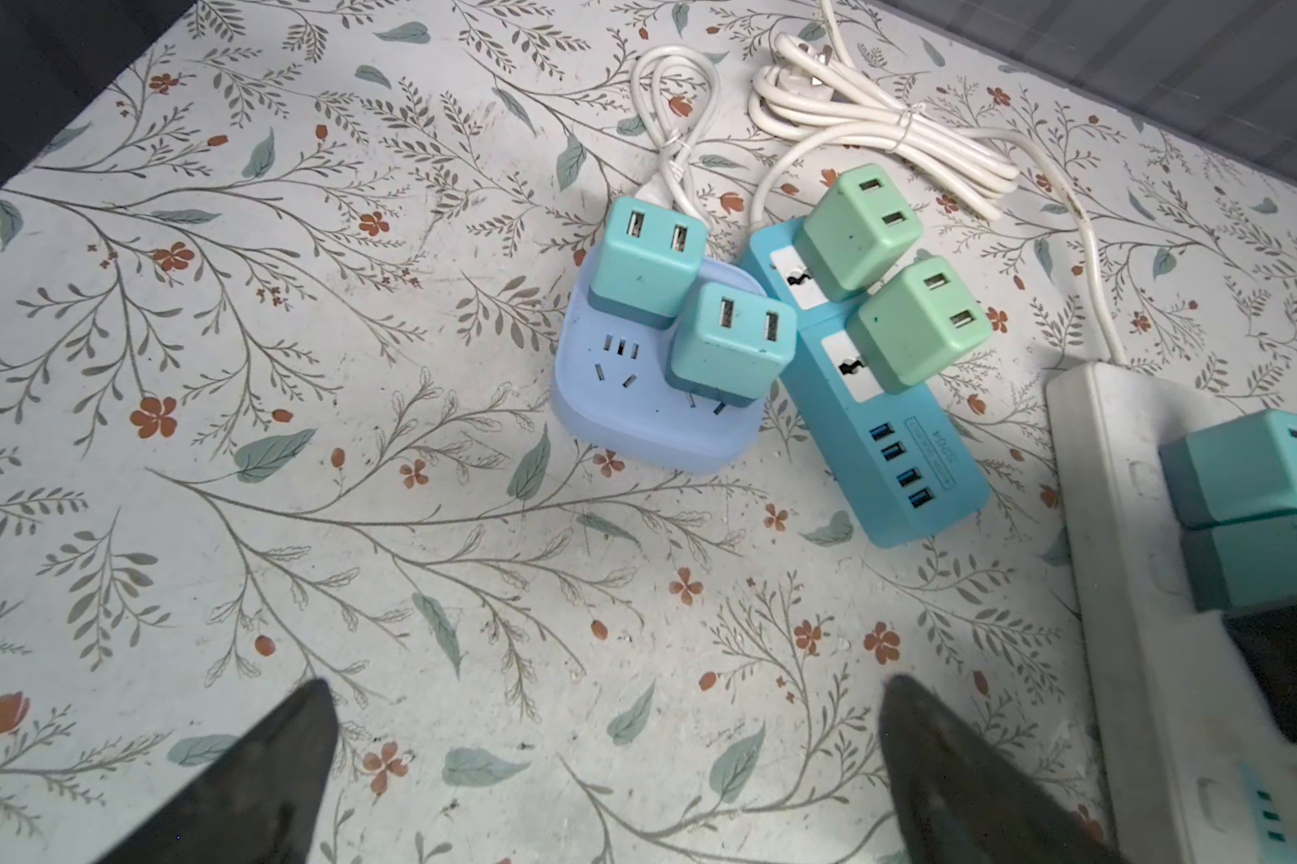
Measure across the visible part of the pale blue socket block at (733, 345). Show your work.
Physical size ≈ 4.6 cm
Edges: (716, 400), (750, 292)
Size in the image = √((750 - 716)² + (400 - 292)²) = 113 px
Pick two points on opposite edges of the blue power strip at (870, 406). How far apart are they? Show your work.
Physical size ≈ 15.6 cm
Edges: (770, 228), (940, 531)
Size in the image = √((940 - 770)² + (531 - 228)²) = 347 px
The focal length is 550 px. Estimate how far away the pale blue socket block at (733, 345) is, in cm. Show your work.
Depth = focal length · physical size / size in the image = 550 · 4.6 / 113 = 22.4 cm
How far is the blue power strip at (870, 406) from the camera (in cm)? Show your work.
Depth = focal length · physical size / size in the image = 550 · 15.6 / 347 = 24.7 cm
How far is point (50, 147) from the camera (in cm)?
27.0
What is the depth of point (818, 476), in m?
0.273
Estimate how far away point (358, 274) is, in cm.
27.3
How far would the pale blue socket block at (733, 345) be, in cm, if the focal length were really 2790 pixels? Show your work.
Depth = focal length · physical size / size in the image = 2790 · 4.6 / 113 = 113.6 cm
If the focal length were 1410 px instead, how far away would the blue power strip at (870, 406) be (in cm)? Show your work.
Depth = focal length · physical size / size in the image = 1410 · 15.6 / 347 = 63.4 cm
